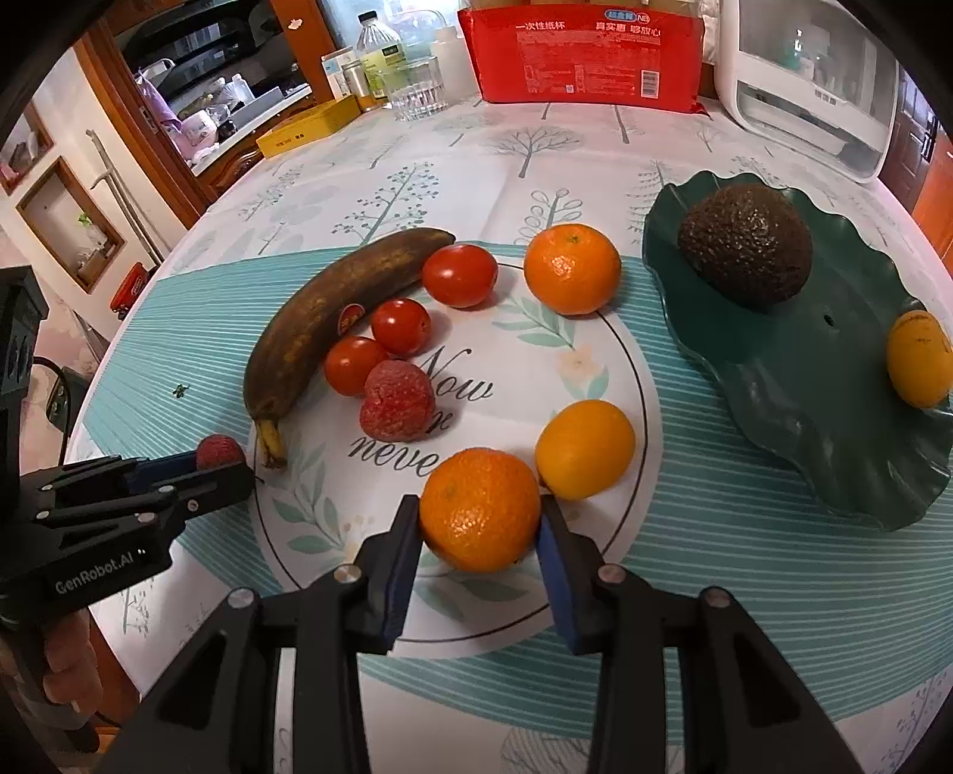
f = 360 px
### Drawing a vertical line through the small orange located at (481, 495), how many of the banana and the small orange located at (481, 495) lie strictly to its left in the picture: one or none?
one

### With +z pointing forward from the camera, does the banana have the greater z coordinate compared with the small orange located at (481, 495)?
yes

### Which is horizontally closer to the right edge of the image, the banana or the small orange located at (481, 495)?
the small orange

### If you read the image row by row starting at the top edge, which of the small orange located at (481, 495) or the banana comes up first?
the banana

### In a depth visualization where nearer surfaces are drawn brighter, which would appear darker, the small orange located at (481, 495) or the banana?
the banana

